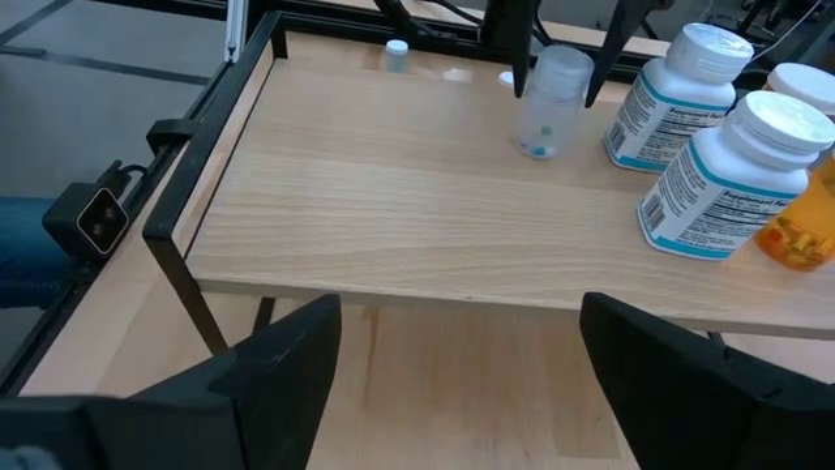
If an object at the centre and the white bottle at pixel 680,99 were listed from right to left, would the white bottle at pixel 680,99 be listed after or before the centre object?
Before
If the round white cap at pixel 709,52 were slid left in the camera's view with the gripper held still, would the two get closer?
Yes
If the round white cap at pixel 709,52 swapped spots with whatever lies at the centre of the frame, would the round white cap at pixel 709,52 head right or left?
Left
